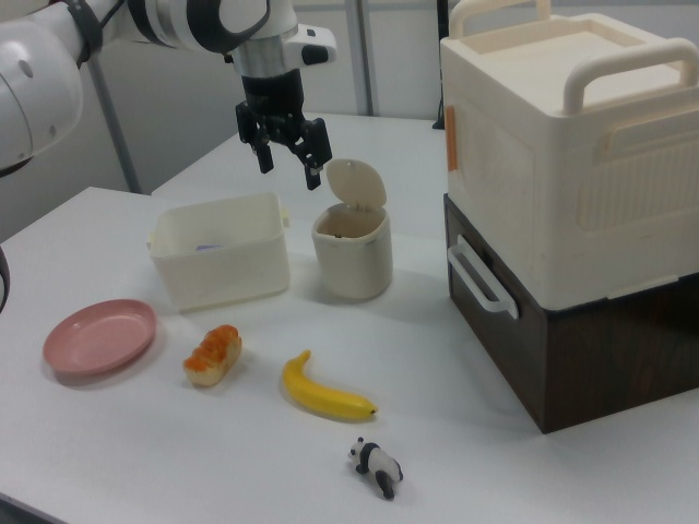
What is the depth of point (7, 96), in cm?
52.4
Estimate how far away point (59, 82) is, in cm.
55.4
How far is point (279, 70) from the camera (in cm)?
80.3
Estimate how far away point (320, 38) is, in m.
0.807
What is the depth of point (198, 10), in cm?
67.4
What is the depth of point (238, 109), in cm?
90.9
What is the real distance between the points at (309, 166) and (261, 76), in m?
0.132
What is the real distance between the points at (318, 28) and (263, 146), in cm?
18.9
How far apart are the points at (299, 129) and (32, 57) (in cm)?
37.7
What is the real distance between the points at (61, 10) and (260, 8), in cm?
20.1
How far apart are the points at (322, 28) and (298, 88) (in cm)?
8.1
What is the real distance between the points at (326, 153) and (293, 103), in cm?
7.9
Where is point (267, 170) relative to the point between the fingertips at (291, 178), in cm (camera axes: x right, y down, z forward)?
-3.7, -1.4, 2.0
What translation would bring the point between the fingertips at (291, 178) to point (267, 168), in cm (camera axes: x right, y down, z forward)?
-3.6, -1.7, 1.8
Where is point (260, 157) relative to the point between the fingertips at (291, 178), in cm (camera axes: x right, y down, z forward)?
-4.4, -3.0, 0.0
